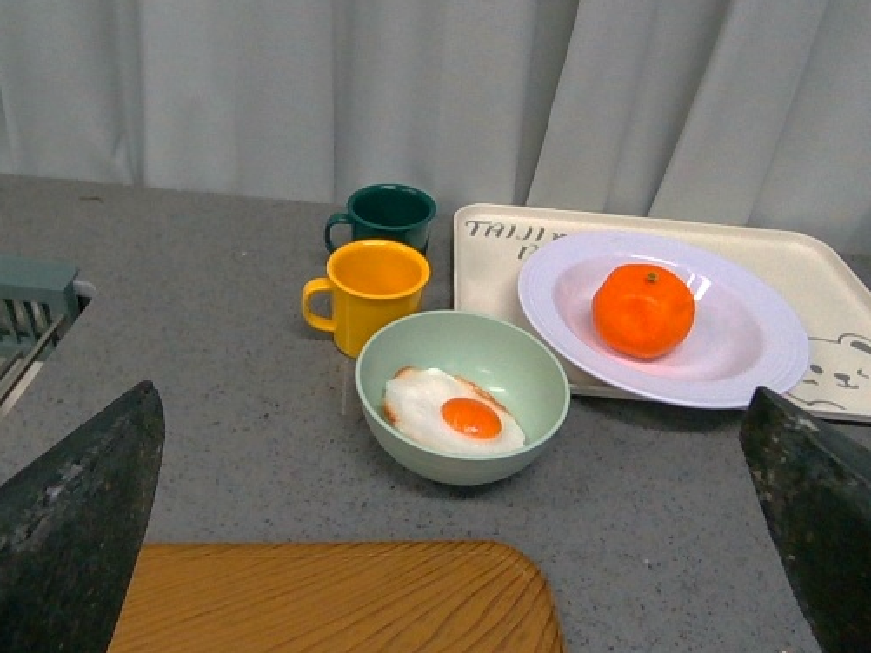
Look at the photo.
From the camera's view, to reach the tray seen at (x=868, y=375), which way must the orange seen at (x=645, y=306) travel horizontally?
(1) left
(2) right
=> 2
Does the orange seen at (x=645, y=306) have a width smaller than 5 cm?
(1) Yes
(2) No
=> 2
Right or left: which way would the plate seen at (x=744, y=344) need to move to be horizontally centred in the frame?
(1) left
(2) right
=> 1
